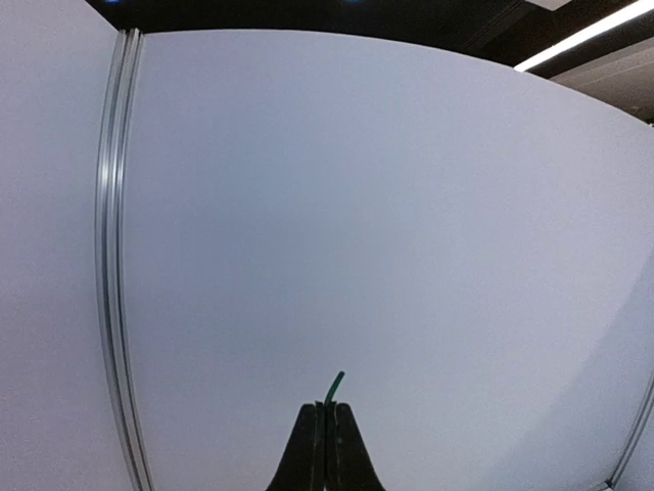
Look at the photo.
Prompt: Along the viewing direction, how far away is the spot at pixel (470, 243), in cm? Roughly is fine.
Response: 49 cm

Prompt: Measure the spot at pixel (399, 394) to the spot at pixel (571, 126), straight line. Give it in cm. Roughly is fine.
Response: 54 cm

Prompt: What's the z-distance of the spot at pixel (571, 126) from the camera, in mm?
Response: 477 mm

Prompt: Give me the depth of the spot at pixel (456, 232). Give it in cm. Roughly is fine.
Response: 48 cm

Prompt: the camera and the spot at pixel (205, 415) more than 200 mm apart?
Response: yes

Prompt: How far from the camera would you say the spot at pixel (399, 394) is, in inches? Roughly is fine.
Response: 20 in

